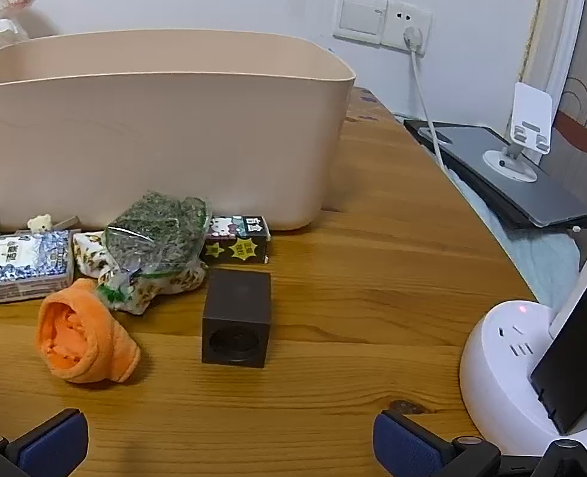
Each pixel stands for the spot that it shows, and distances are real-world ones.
| the spot at column 390, row 306–the spot at column 530, row 125 distance | 0.49 m |
| the spot at column 161, row 221 observed depth | 0.24 m |
| the bin near column 144, row 129 range from camera | 0.25 m |
